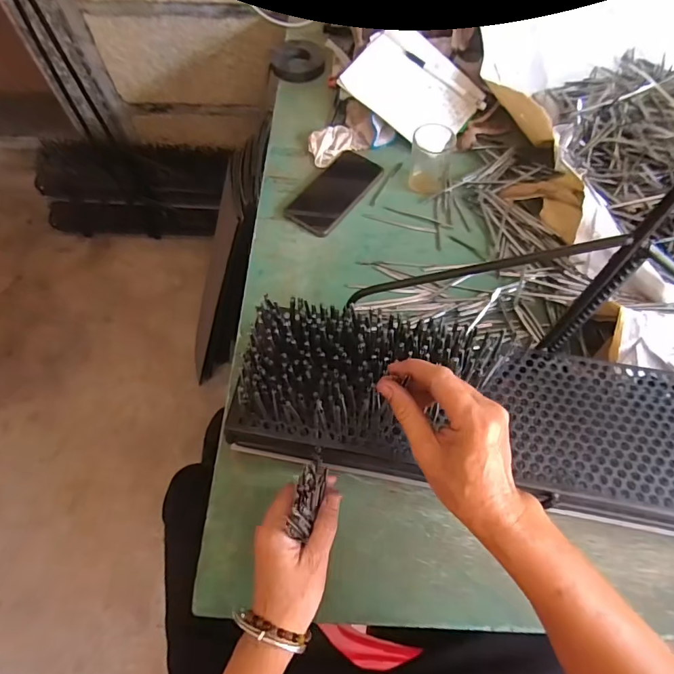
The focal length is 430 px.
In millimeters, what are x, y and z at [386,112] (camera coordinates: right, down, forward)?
(80, -362, 695)

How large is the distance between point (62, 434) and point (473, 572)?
3.504 ft

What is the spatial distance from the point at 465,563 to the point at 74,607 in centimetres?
94.4

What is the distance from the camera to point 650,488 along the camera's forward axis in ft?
1.235

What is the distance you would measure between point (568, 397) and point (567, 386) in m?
0.011

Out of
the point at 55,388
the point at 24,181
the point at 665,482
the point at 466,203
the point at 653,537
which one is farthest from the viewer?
the point at 24,181

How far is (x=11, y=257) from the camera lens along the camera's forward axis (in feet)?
4.277

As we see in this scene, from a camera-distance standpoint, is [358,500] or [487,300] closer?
[358,500]

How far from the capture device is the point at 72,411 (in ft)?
3.680

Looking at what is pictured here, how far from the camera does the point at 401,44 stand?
0.720 m

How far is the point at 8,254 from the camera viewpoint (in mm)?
1306

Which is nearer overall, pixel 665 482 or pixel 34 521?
pixel 665 482

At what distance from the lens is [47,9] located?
37.81 inches

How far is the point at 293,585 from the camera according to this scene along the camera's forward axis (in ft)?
1.113

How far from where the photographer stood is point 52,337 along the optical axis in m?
1.217

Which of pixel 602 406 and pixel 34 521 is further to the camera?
pixel 34 521

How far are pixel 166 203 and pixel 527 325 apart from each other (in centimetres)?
100.7

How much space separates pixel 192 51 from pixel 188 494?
0.988 metres

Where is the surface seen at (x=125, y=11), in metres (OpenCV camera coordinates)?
(-0.465, -0.718, 0.950)

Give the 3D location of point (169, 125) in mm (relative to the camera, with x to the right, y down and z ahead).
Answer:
(-465, -590, 1200)

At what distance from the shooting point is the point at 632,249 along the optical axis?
315 mm

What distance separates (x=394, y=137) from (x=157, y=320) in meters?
0.827

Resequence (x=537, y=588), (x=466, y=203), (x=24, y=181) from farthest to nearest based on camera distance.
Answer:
(x=24, y=181) → (x=466, y=203) → (x=537, y=588)
